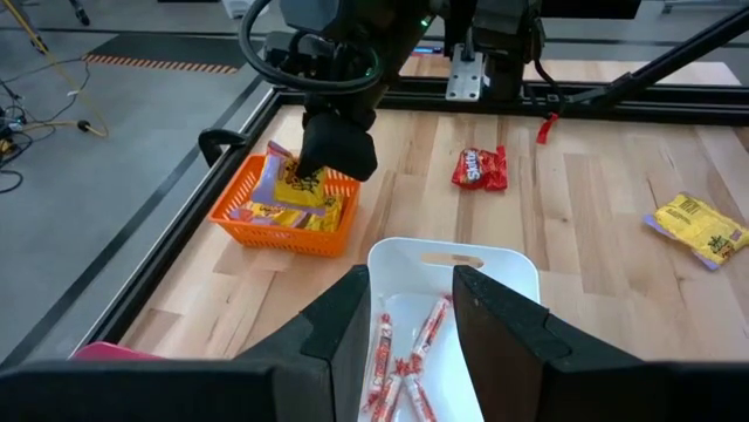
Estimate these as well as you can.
Q1. For someone being photographed and looking back at this camera, is the yellow candy packet at (687, 220) on their right or left?
A1. left

Q2. Which side of the yellow candy packet at (687, 220) would I tap, left or right as seen in the image, to move it farther from the shiny red candy packet at (480, 171)?
A2. left

